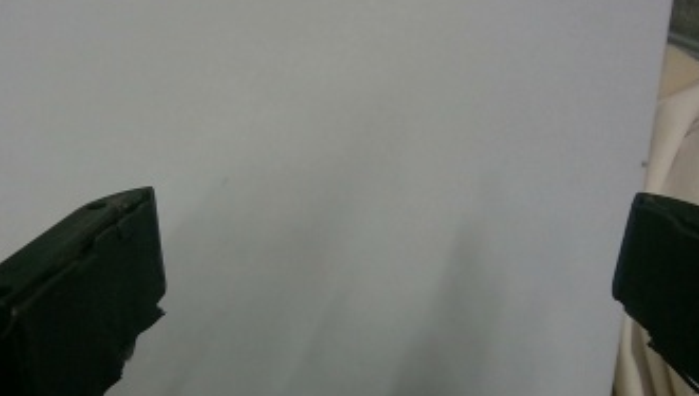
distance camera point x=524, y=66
About 0.219 metres.
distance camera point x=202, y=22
About 0.218 metres.
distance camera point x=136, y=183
About 0.172 metres.
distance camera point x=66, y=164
About 0.174 metres.
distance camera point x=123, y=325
About 0.077 metres.
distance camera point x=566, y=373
About 0.150 metres.
